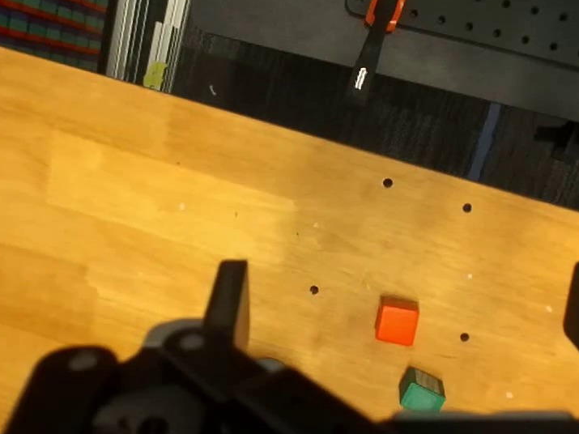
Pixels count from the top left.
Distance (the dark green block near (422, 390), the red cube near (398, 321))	7.2 centimetres.
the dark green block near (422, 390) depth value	57.2 centimetres.
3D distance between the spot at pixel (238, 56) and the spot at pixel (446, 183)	105.4 centimetres.
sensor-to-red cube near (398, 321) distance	57.3 centimetres.
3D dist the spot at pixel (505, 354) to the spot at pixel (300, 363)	21.0 centimetres.
